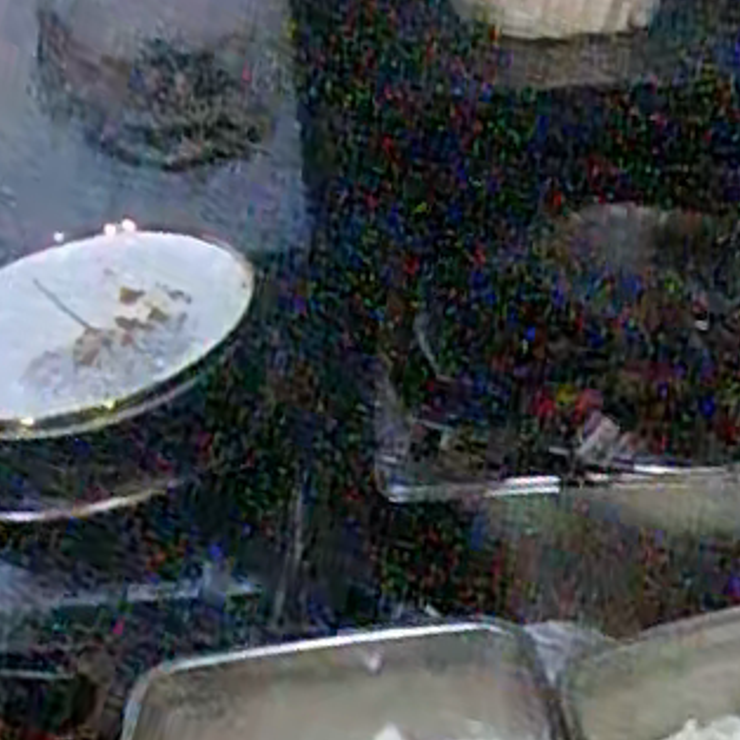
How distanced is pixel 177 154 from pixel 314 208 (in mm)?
113

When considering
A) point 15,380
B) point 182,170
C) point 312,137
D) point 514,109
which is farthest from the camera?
point 182,170

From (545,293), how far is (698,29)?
27.5 centimetres

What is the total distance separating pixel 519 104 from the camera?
0.69 meters

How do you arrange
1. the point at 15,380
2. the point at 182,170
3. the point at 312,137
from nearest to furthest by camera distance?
the point at 15,380 → the point at 312,137 → the point at 182,170

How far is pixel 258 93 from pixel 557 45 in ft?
1.00

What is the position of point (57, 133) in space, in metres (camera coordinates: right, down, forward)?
(-0.227, -0.172, 0.973)

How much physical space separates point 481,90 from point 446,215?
13.6cm

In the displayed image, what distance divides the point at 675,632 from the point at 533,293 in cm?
30.3

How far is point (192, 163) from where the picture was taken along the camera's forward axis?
3.066ft

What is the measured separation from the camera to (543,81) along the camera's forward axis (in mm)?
652

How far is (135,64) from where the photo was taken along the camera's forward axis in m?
0.91

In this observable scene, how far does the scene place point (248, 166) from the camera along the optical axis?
35.71 inches

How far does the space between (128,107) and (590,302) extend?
0.35m

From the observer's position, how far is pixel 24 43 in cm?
95.1

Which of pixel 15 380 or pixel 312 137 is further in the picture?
pixel 312 137

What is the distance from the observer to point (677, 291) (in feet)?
2.72

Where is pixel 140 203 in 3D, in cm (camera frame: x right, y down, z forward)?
(-16.6, -12.0, 96.5)

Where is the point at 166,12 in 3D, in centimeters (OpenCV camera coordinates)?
(-13.3, -23.3, 86.5)

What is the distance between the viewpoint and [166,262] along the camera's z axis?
860 millimetres

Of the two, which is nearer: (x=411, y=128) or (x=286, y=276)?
(x=411, y=128)

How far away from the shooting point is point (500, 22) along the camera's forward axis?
62.4 cm

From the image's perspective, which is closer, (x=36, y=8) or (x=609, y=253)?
(x=609, y=253)
